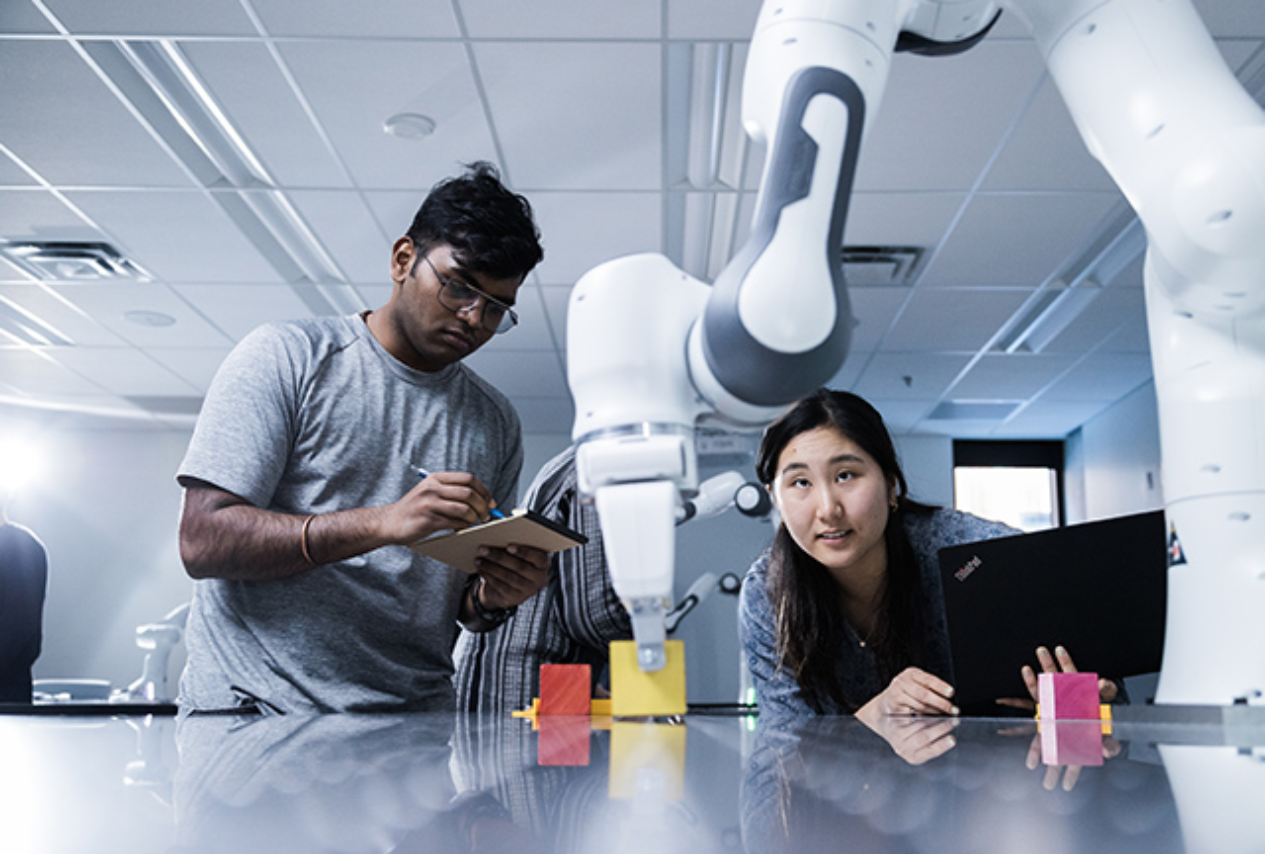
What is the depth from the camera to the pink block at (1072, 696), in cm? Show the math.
Edge pixels: (1038, 701), (1100, 701)
True size parallel to the image plane ≈ 6.1 cm
Size in the image = 1100 - 1038 = 62 px
Focal length ≈ 950 px
Depth = focal length * true size / size in the image = 950 * 6.1 / 62 = 93.5 cm
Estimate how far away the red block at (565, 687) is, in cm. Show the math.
Edge pixels: (539, 690), (591, 690)
True size parallel to the image plane ≈ 5.9 cm
Size in the image = 591 - 539 = 52 px
Depth = focal length * true size / size in the image = 950 * 5.9 / 52 = 107.8 cm
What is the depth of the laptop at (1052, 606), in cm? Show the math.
Edge pixels: (947, 633), (1167, 593)
True size parallel to the image plane ≈ 26.4 cm
Size in the image = sqrt((1167 - 947)^2 + (633 - 593)^2) = 224 px
Depth = focal length * true size / size in the image = 950 * 26.4 / 224 = 112.0 cm
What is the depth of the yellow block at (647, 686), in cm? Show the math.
Edge pixels: (630, 640), (630, 717)
True size parallel to the image plane ≈ 8.2 cm
Size in the image = 717 - 640 = 77 px
Depth = focal length * true size / size in the image = 950 * 8.2 / 77 = 101.2 cm
